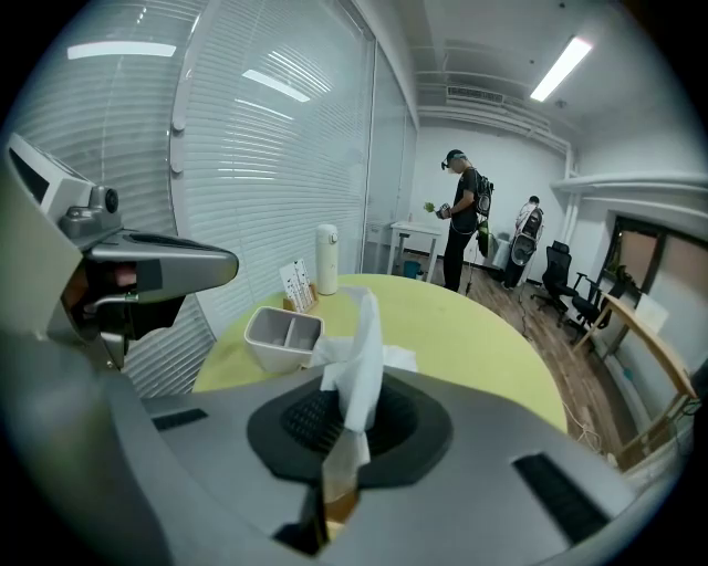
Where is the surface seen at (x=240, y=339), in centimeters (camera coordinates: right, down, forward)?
(-24.9, 13.1, 31.2)

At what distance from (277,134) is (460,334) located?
2.676 ft

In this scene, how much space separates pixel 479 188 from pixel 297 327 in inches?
68.85

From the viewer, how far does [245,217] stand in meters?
0.444

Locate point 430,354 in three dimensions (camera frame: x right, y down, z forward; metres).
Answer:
(0.161, 0.155, 0.314)

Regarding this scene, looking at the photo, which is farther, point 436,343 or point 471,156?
point 471,156

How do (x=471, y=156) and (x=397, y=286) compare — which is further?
(x=471, y=156)

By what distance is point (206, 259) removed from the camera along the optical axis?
9.3 cm

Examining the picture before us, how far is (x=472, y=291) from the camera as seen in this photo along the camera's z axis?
206.1cm

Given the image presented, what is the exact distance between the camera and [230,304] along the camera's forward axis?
470 mm

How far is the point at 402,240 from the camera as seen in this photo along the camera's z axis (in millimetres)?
2481

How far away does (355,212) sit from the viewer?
106.5cm

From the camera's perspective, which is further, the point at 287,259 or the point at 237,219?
the point at 287,259

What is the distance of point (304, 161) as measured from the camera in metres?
0.574

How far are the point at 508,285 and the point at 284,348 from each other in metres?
3.340

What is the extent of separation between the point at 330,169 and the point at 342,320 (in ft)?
2.350

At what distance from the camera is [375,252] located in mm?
1628
